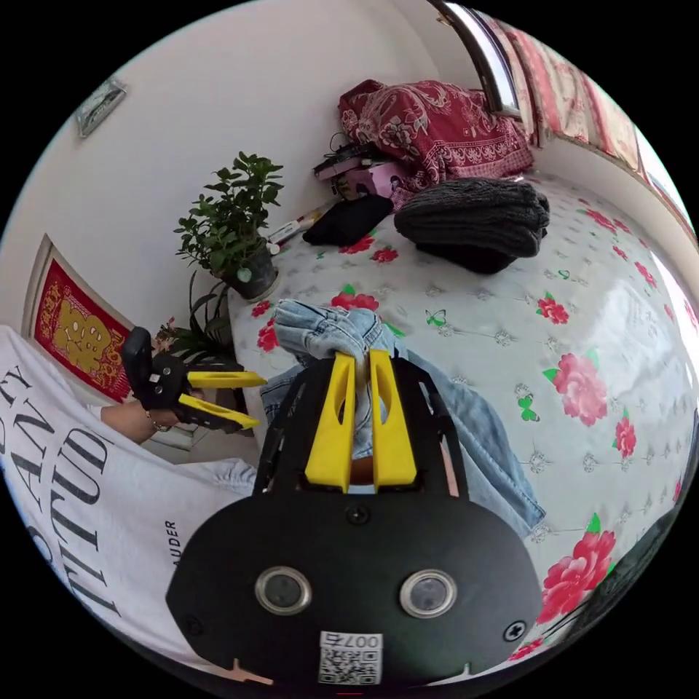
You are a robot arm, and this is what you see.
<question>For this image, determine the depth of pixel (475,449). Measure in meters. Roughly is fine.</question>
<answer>0.22 m</answer>
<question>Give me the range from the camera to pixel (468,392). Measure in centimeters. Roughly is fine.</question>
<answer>27 cm</answer>
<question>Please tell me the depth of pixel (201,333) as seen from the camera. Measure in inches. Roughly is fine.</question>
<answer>37 in</answer>
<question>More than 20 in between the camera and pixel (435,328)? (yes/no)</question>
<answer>no</answer>
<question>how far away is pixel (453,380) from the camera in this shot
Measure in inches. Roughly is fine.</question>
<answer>13 in</answer>
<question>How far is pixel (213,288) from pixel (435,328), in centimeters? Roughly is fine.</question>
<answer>100 cm</answer>
